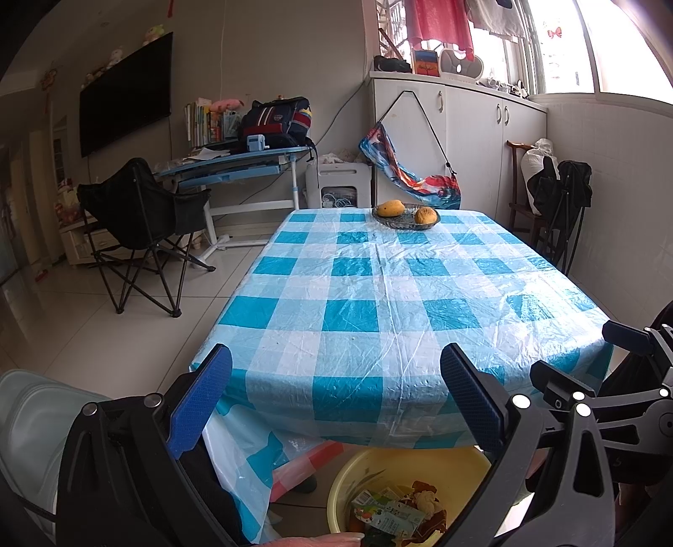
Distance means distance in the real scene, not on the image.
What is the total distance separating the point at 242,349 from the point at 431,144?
4.647 feet

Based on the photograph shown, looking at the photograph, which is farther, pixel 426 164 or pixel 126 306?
pixel 426 164

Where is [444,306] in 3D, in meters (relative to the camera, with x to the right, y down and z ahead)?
(0.123, 0.037, 0.272)

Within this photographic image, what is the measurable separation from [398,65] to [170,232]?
1609 millimetres

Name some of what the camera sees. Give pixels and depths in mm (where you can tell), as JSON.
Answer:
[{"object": "blue desk", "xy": [236, 168], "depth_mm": 1147}, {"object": "basin", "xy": [349, 484]}, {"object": "table", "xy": [421, 328], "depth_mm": 241}, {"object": "black folding chair", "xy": [139, 223], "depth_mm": 772}]

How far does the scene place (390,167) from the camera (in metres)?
1.27

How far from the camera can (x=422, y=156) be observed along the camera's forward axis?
126.7cm

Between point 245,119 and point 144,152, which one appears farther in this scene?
point 144,152

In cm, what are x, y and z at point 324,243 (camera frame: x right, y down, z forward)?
(-1.9, -5.2, 44.5)

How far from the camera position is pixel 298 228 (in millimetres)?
513

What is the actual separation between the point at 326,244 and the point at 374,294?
0.17 m

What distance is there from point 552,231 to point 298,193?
1499 millimetres

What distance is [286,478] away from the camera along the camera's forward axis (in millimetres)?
253

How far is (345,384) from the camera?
0.19 metres

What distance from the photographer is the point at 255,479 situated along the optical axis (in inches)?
7.63

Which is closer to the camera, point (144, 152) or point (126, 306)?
point (126, 306)

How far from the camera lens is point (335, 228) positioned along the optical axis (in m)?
0.51

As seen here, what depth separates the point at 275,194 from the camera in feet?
5.17
